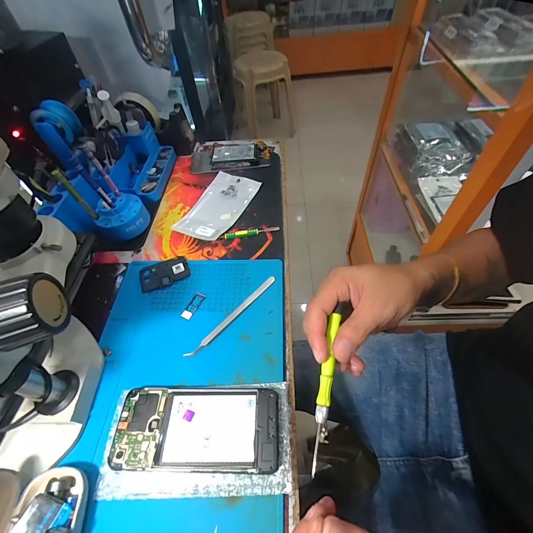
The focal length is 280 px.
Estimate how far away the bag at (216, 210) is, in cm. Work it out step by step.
Opposite edges: (172, 230), (260, 182)
True size across the line of sight ≈ 17.4 cm
Size in pixels = √((260 - 172)² + (230 - 182)²) = 100 px
Distance = focal length · true size / size in pixels = 280 · 17.4 / 100 = 48.7 cm
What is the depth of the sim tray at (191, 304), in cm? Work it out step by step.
Opposite edges: (201, 293), (184, 319)
True size across the line of sight ≈ 4.1 cm
Size in pixels = √((201 - 184)² + (319 - 293)²) = 31 px
Distance = focal length · true size / size in pixels = 280 · 4.1 / 31 = 37.0 cm
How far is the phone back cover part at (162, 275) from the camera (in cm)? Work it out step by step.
Opposite edges: (140, 282), (189, 266)
True size across the line of sight ≈ 7.5 cm
Size in pixels = √((189 - 140)² + (282 - 266)²) = 52 px
Distance = focal length · true size / size in pixels = 280 · 7.5 / 52 = 40.4 cm
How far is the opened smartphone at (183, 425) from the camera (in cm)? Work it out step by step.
Opposite edges: (114, 433), (278, 432)
True size across the line of sight ≈ 16.6 cm
Size in pixels = √((278 - 114)² + (433 - 432)²) = 164 px
Distance = focal length · true size / size in pixels = 280 · 16.6 / 164 = 28.3 cm
